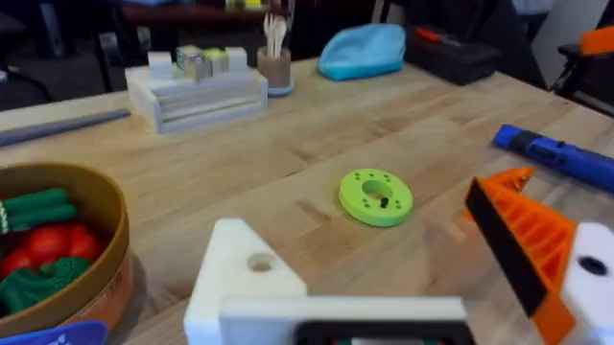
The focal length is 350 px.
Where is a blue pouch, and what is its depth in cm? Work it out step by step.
Position in the image: (363, 52)
Opposite edges: (358, 27), (364, 77)
Apparent size = sqrt((364 - 358)^2 + (77 - 27)^2) = 50 px
Real size ≈ 9.8 cm
Distance from the camera = focal length * real size / apparent size = 350 * 9.8 / 50 = 68.6 cm
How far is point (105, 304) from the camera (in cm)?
22.6
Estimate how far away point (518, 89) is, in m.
0.815
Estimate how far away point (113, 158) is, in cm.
43.4
